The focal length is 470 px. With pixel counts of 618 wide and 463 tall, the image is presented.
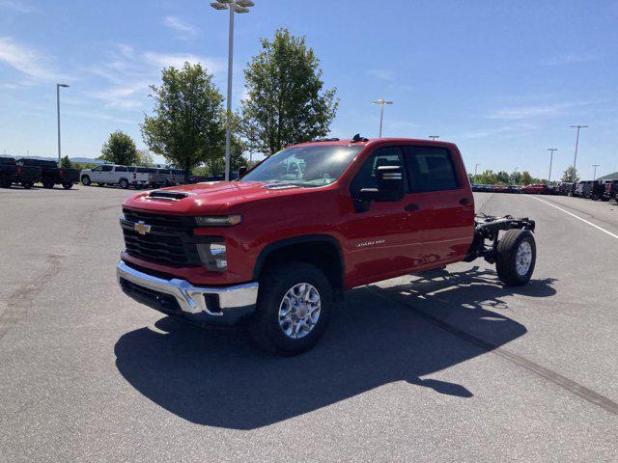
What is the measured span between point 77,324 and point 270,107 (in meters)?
22.0

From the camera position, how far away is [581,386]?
3639 millimetres

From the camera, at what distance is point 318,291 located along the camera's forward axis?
4180 mm

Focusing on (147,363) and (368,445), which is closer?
(368,445)

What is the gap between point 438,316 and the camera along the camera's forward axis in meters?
5.40

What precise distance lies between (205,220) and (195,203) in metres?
0.18

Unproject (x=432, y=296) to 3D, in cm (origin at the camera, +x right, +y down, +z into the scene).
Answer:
(166, 88, 632)

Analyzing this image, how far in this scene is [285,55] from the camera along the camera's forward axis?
25.6 meters

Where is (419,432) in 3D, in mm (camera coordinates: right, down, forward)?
(689, 1255, 2916)

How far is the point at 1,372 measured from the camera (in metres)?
3.59

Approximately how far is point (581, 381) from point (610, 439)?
0.89m

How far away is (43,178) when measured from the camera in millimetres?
30469

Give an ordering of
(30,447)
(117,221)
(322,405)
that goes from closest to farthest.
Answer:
(30,447)
(322,405)
(117,221)

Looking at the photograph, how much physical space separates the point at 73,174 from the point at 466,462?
1296 inches

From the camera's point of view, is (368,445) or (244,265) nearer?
(368,445)

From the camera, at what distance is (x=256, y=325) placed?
386 centimetres

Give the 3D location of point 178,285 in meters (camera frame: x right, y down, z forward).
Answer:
(-1.03, 0.42, 3.68)

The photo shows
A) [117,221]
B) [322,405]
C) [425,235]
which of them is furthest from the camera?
[117,221]

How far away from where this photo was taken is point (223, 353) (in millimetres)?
4168

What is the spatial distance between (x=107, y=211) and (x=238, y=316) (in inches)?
582

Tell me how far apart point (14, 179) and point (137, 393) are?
30076mm

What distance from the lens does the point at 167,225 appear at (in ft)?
12.8

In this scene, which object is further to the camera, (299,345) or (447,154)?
(447,154)
